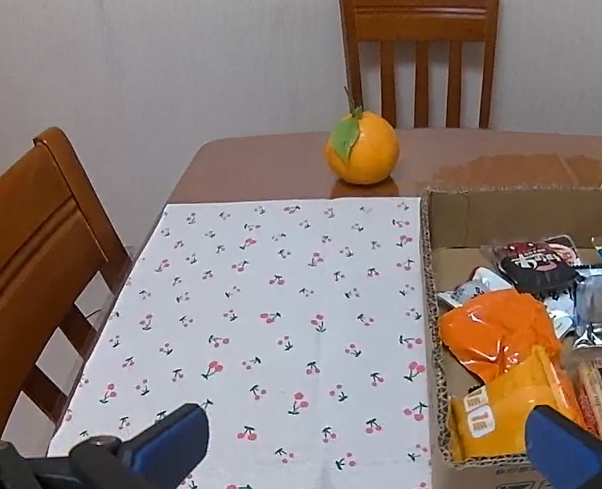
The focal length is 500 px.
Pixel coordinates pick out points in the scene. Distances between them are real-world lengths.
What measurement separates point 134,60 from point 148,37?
3.21 inches

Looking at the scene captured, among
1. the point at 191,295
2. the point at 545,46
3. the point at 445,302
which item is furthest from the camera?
the point at 545,46

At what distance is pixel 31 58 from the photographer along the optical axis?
127.6 cm

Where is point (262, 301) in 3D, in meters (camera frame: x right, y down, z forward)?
(-0.033, 0.047, 0.412)

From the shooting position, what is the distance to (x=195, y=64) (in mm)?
1263

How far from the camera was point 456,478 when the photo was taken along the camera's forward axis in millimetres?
203

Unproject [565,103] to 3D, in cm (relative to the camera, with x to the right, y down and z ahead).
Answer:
(70.8, -40.6, 118.4)

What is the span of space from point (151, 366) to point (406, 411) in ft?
0.645

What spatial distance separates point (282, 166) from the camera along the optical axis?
59.8 centimetres

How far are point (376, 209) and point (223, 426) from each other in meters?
0.272

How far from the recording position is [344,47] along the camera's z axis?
44.85 inches

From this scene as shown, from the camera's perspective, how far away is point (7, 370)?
38.1 centimetres

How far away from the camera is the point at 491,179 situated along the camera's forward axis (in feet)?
1.732

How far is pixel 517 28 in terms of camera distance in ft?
3.575

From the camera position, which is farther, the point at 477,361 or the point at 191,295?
the point at 191,295

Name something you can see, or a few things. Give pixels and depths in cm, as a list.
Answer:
- orange pouch [496,330]: 30.1 cm
- cardboard box [545,207]: 38.7 cm
- black-and-red packet [536,263]: 34.4 cm
- cherry-print cloth [266,337]: 37.7 cm
- bare tabletop [505,164]: 55.5 cm

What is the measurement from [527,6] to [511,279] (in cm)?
102.5

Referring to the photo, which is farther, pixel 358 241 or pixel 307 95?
pixel 307 95
